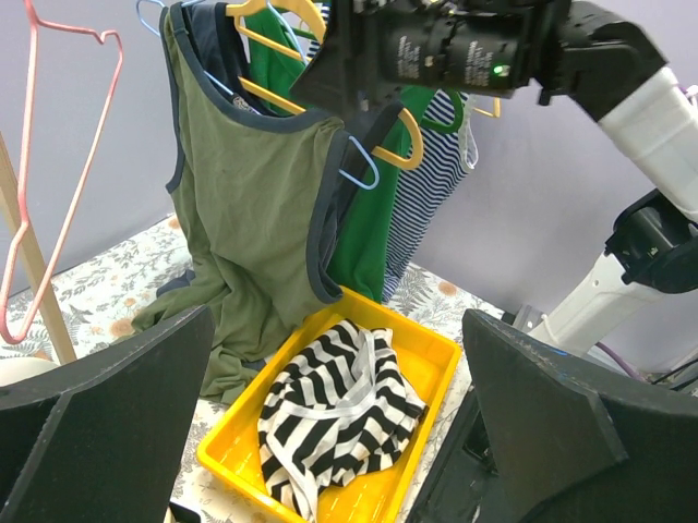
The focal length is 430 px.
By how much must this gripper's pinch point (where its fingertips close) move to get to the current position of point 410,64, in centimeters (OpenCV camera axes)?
(5.6, -17.5, 18.2)

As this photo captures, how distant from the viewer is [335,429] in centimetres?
57.1

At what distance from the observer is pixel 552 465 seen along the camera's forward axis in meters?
0.088

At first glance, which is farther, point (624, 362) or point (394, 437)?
point (624, 362)

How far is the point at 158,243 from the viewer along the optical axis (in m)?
0.868

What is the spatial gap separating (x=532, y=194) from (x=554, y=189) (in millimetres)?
38

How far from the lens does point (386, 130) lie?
490 mm

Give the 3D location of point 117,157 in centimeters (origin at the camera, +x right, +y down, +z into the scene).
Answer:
(-41.4, -20.0, 78.6)

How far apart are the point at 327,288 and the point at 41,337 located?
1.510 ft

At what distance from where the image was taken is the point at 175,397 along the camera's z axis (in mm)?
117

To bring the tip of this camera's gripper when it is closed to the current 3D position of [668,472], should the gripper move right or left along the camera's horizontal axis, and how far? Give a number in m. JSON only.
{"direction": "right", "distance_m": 0.046}

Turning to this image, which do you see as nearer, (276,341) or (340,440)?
(340,440)

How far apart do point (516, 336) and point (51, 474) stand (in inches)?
4.10

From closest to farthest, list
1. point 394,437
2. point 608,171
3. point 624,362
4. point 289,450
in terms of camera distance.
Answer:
point 289,450
point 394,437
point 608,171
point 624,362

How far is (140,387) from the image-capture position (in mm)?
96

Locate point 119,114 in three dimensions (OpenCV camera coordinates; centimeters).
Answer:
(-39.3, -26.8, 75.3)

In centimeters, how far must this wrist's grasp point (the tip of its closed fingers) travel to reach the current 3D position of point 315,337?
59.0

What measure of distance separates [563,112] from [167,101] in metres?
0.710

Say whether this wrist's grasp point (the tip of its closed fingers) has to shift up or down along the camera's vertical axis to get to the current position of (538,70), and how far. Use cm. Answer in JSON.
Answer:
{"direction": "up", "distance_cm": 16.0}

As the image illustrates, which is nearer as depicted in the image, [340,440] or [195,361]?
[195,361]

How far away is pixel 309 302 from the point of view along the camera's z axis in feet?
2.030

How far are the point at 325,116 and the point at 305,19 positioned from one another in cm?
13.2

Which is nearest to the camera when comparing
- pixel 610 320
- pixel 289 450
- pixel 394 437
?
pixel 610 320

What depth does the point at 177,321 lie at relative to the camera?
125 millimetres

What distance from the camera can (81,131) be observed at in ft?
2.326

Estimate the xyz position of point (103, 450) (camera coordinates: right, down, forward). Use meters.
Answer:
(-0.046, 0.036, 0.082)
